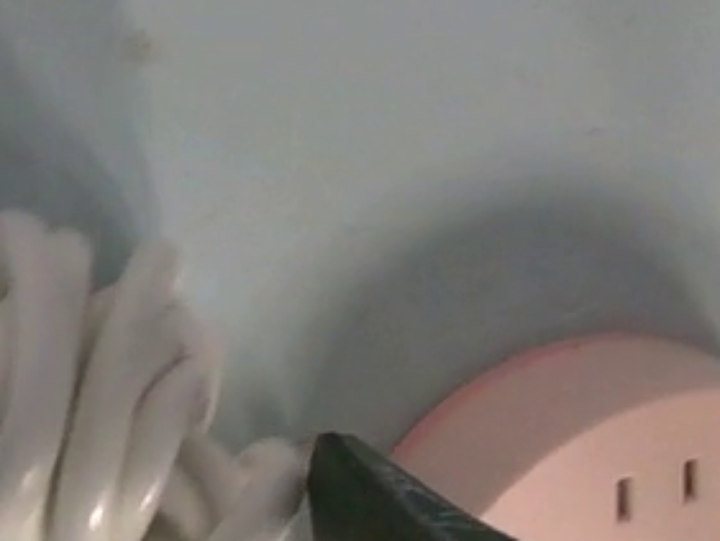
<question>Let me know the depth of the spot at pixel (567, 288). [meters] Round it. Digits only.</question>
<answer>0.22</answer>
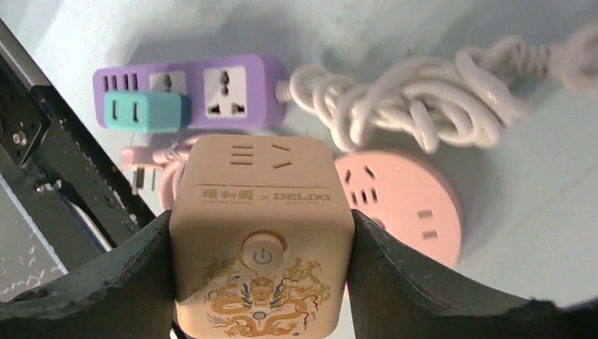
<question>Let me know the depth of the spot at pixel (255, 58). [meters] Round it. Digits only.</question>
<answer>0.27</answer>
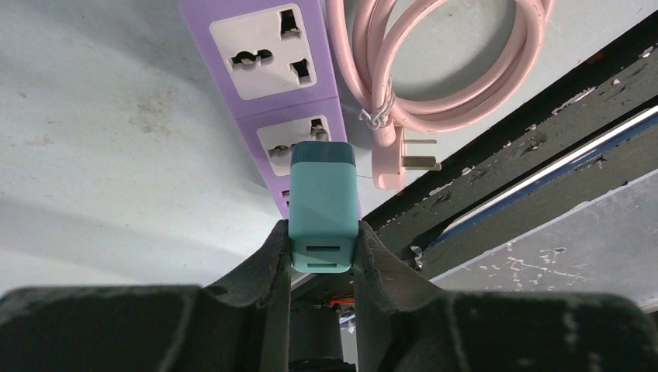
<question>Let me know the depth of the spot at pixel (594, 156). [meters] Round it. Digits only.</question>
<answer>0.23</answer>
